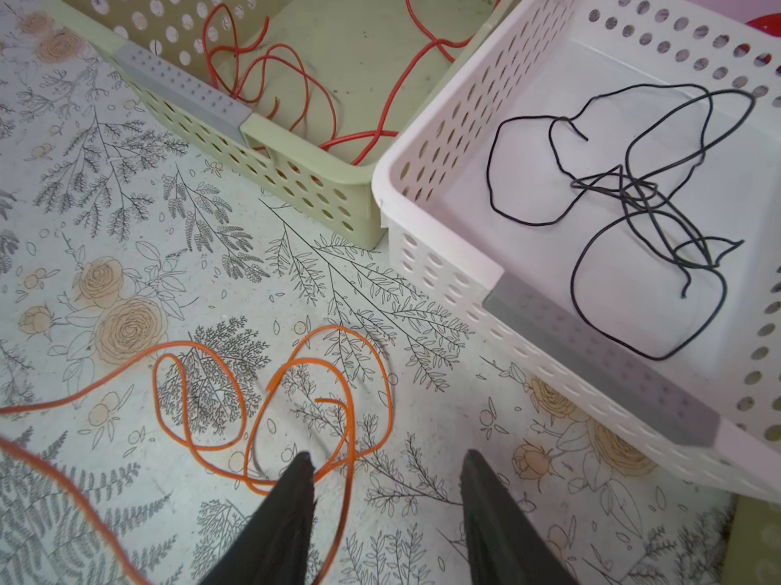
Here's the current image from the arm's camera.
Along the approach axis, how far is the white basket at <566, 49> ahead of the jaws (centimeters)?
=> 26.2 cm
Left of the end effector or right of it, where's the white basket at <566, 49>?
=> right
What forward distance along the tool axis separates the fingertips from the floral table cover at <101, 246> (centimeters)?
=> 14.1 cm
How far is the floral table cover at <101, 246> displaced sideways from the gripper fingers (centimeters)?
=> left: 18.3 cm
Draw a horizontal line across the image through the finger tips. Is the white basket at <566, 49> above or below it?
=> above
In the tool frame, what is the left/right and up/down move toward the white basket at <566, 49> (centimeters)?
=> right: 15.3 cm, up: 12.8 cm
